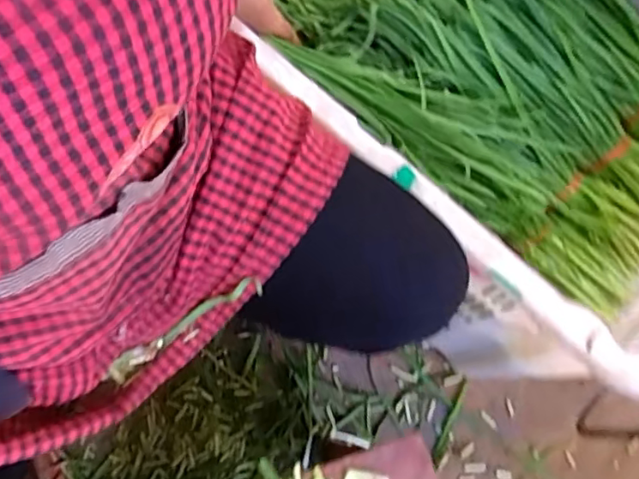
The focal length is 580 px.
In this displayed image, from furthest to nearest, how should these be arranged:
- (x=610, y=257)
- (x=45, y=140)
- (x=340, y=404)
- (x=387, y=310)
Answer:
(x=340, y=404)
(x=610, y=257)
(x=387, y=310)
(x=45, y=140)

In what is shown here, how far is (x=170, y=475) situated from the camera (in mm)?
704

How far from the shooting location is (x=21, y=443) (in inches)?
14.77

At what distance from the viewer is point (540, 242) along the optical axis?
2.303 ft

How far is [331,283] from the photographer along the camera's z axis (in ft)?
1.762

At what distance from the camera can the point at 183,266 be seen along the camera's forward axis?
44.8 cm

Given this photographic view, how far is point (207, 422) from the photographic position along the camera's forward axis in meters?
0.733

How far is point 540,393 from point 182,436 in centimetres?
48.7

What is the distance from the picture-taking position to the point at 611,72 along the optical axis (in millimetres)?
735

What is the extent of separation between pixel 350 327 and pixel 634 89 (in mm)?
451

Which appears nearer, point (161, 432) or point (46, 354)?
point (46, 354)

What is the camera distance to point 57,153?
0.841ft

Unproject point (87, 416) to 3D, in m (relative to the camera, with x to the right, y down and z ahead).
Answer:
(-0.183, 0.140, 0.424)

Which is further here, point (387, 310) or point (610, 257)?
point (610, 257)

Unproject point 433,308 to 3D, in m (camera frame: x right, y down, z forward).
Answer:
(0.087, 0.058, 0.492)

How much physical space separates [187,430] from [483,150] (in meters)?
0.483

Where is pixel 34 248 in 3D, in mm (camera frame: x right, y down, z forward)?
(-149, 5, 281)

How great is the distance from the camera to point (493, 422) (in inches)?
32.43

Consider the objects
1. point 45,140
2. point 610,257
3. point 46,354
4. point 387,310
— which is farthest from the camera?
point 610,257

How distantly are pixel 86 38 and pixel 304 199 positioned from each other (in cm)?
24.3

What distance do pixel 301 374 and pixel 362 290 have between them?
0.926ft

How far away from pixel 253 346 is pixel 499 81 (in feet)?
1.419
